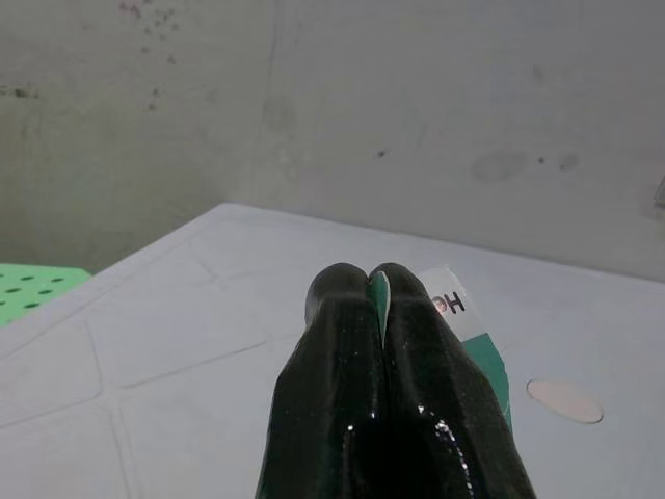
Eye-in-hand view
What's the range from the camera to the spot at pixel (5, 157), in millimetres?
760
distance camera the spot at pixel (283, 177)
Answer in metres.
0.698
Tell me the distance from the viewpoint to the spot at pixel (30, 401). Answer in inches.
8.2
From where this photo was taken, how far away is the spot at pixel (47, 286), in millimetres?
629
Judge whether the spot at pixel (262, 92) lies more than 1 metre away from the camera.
No
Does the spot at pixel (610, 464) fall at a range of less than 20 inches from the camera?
Yes
